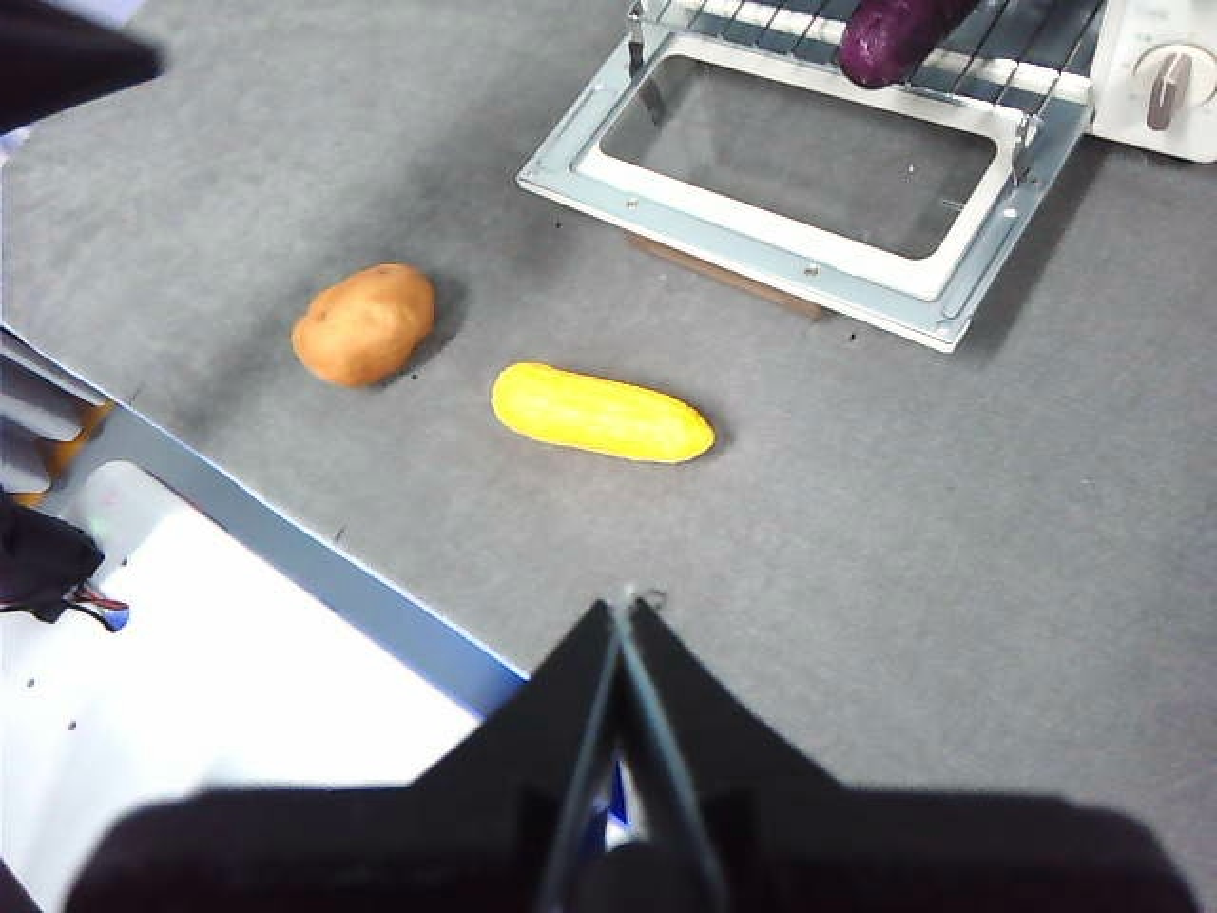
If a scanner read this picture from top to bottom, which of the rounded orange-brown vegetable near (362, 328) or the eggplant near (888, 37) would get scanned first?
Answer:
the eggplant
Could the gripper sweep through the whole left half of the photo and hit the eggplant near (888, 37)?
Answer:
no
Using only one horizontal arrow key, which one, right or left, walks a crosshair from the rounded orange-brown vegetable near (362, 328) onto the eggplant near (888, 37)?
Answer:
right
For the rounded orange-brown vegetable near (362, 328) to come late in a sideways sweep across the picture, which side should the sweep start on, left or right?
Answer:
right
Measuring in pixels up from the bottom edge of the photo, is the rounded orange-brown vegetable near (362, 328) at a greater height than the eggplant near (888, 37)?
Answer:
no
